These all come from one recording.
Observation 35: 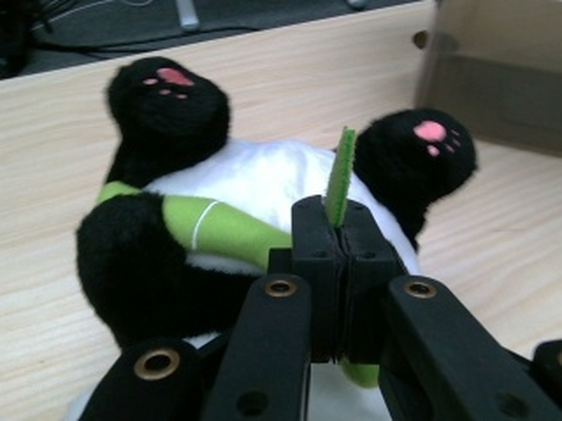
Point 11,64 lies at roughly 55.8 inches from the camera.
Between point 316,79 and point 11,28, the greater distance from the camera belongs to point 11,28.
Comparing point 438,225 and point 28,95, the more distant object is point 28,95.
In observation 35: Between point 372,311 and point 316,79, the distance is 12.3 inches.
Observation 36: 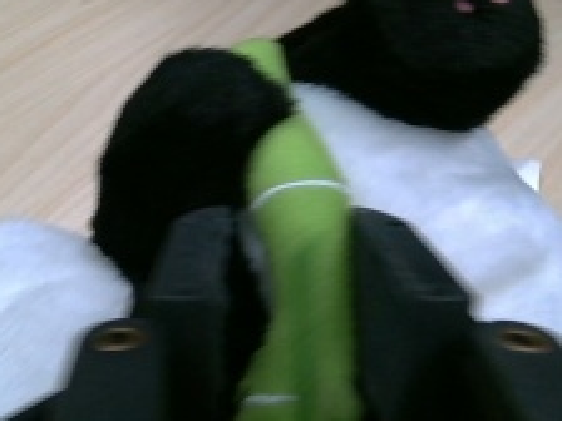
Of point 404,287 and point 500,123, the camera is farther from point 500,123.
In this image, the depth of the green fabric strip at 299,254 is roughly 3.7 inches.
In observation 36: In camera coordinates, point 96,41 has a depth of 11.5 inches.
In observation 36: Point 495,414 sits 2.5 inches from the camera.
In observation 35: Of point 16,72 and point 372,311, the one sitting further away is point 16,72.
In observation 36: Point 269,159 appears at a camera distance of 4.2 inches.
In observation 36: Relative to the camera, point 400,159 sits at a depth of 5.0 inches.
